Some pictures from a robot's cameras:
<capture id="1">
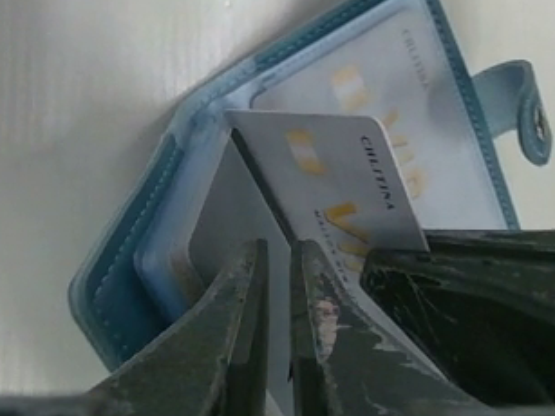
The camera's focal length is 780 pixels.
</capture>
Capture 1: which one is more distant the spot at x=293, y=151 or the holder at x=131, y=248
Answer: spot at x=293, y=151
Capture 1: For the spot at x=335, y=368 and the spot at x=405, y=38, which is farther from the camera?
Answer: spot at x=405, y=38
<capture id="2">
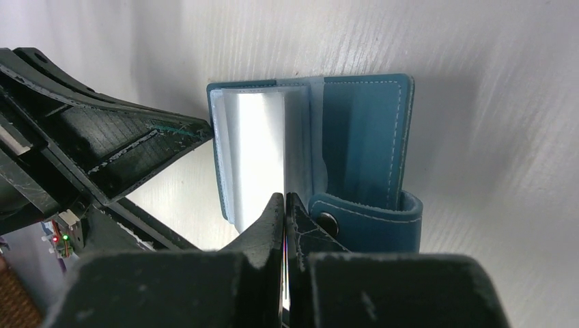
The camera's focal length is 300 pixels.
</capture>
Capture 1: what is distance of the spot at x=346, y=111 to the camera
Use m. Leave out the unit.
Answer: 0.201
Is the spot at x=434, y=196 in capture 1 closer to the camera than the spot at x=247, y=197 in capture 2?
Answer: Nope
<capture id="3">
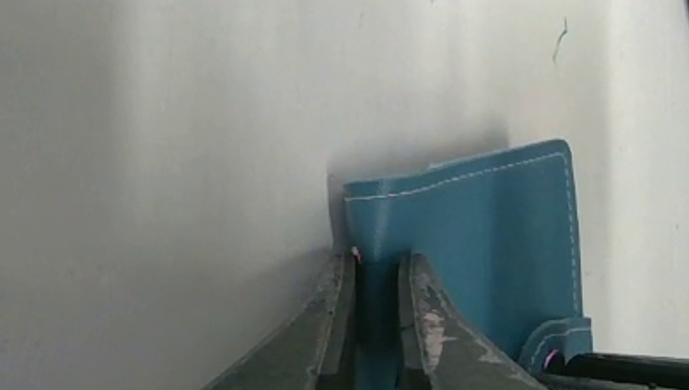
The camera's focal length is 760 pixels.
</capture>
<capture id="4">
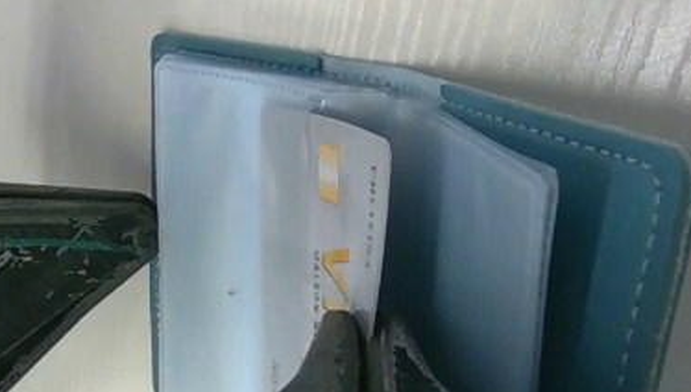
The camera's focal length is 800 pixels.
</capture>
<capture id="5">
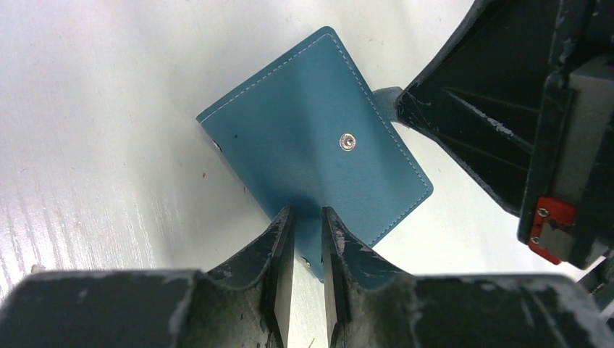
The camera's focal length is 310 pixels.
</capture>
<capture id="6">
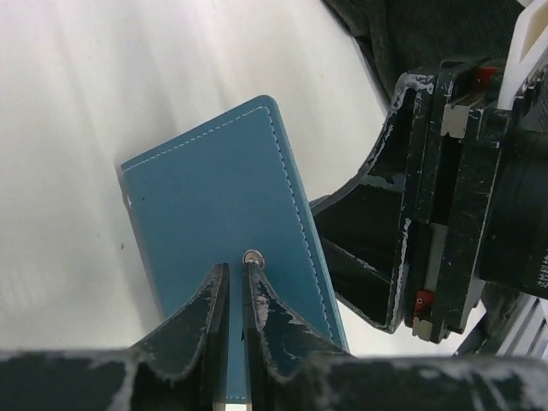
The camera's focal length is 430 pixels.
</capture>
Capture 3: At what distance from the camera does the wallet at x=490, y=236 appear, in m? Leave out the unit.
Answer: 0.169
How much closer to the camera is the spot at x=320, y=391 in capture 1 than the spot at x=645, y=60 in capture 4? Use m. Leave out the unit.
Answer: 0.048
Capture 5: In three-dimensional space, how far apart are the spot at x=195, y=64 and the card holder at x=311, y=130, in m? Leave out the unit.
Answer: 0.064
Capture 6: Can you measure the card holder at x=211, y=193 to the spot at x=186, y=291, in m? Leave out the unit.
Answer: 0.042
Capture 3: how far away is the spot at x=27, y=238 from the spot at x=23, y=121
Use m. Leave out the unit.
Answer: 0.017
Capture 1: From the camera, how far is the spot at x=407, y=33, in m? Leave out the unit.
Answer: 0.206
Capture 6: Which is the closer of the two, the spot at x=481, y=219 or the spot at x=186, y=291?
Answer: spot at x=481, y=219
